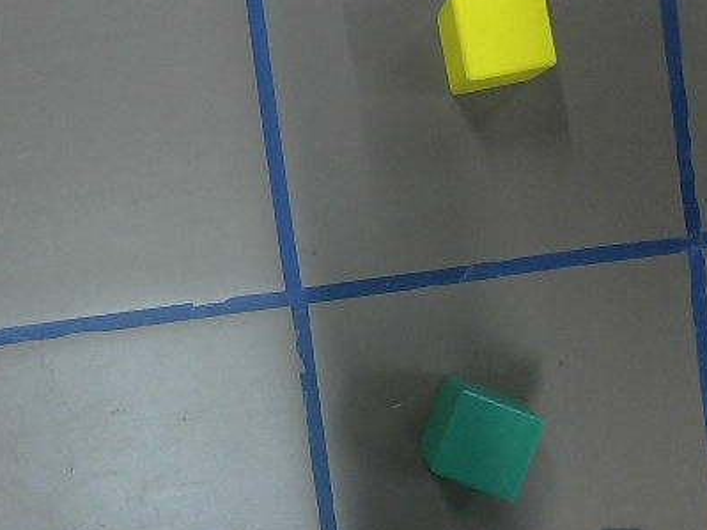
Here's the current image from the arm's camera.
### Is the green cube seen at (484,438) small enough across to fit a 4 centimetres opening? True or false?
False.

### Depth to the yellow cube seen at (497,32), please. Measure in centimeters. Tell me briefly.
Looks like 44 centimetres.

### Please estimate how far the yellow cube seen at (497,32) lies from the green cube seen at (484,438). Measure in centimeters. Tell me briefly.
About 22 centimetres apart.

